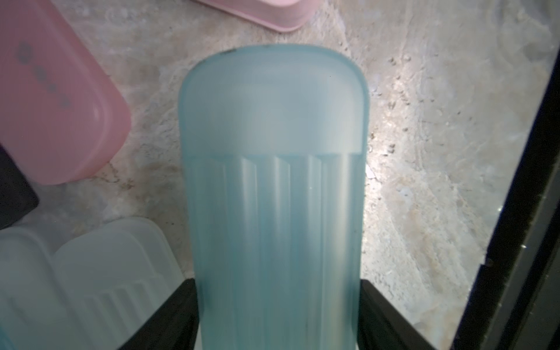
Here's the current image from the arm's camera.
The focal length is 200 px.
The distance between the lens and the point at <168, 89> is five inches.
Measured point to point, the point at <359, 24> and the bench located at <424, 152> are three inches apart.
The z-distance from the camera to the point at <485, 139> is four inches.
